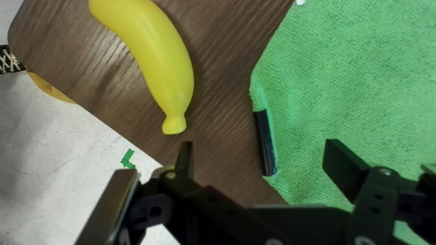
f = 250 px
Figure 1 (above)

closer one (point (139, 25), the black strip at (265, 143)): Point (139, 25).
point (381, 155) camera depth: 17.4 centimeters.
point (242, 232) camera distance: 7.4 centimeters.
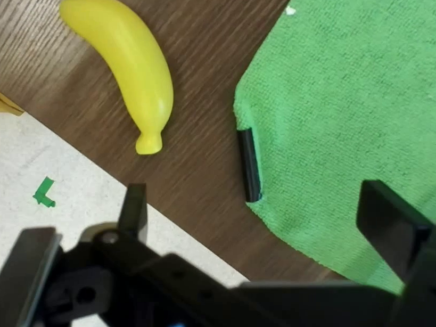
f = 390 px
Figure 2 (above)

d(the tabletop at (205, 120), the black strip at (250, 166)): 4.1 centimeters.
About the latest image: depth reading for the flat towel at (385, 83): 23.6 centimeters.
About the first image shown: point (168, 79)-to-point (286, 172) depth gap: 3.8 centimeters.
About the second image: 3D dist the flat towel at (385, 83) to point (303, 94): 4.7 centimeters.
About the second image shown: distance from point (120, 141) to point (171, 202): 5.3 centimeters.
